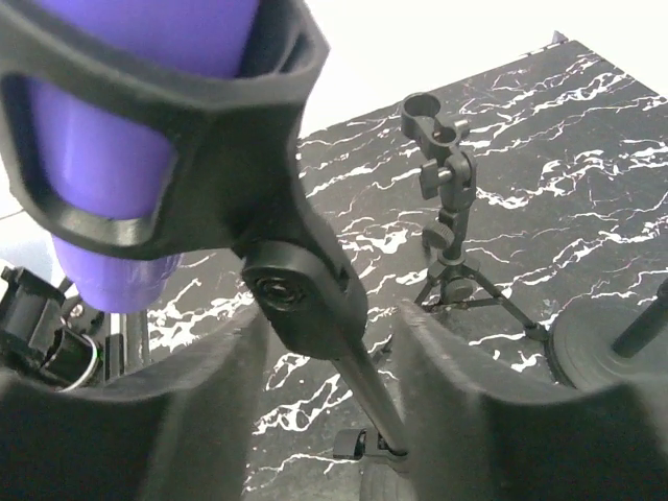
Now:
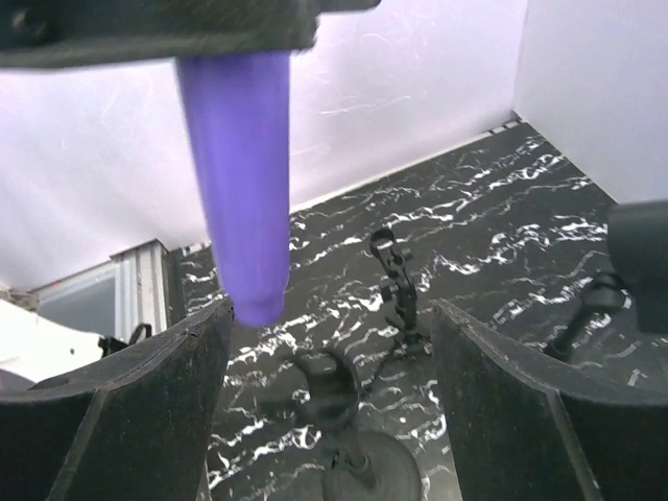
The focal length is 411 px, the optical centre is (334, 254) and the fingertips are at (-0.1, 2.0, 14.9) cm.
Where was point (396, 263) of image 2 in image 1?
[444, 141]
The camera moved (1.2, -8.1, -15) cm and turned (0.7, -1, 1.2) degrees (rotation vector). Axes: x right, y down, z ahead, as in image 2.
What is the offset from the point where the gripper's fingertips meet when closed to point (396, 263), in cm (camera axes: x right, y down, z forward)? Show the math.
Match in image 1: (444, 141)
Lens distortion: small
With the camera's turn undone = (444, 141) rotated by (-0.7, 1, -1.2) degrees = (449, 144)
Shift in y = 144 - 263 = -119 px
Pixels from centre = 144 - 254 = -110 px
Depth = (focal length × move down - pixels from centre × move ahead) / shift = (411 × (-8.1) - (-110) × (-15)) / (-119) = (-3329.1 - 1650) / (-119) = -4979.1 / (-119) = 41.8 cm
Right of the camera = (x - centre x) × depth / focal length = (396 - 334) × 41.8 / 411 = 6.3 cm
Down from the camera = (y - centre y) × depth / focal length = (263 - 254) × 41.8 / 411 = 0.9 cm
From the fingertips = (right, down, depth) - fingertips = (6.3, 0.9, 41.8) - (-0.1, 2.0, 14.9) = (6.4, -1.1, 26.9) cm
Is that point where the fingertips would close? no
